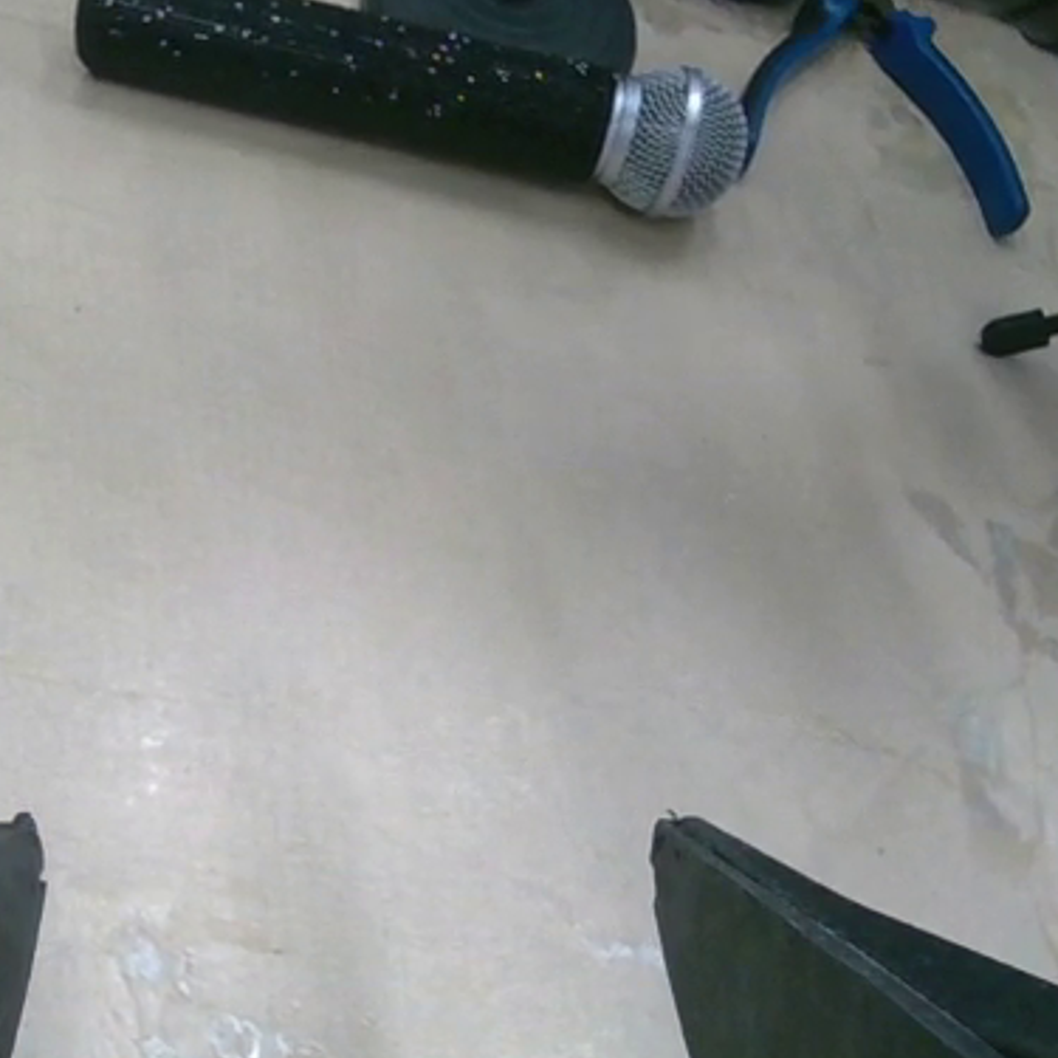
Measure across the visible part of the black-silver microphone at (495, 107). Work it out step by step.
Real span ≈ 23.0 cm
Endpoints: (76, 25), (744, 156)
Apparent span = √((744 − 76)² + (156 − 25)²) = 681 px
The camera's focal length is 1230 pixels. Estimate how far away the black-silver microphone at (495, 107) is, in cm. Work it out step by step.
Depth = focal length × real span / apparent span = 1230 × 23.0 / 681 = 41.5 cm
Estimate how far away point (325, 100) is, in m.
0.419
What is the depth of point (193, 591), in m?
0.347
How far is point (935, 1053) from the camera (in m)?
0.077
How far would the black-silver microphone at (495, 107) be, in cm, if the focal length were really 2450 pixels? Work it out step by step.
Depth = focal length × real span / apparent span = 2450 × 23.0 / 681 = 82.7 cm
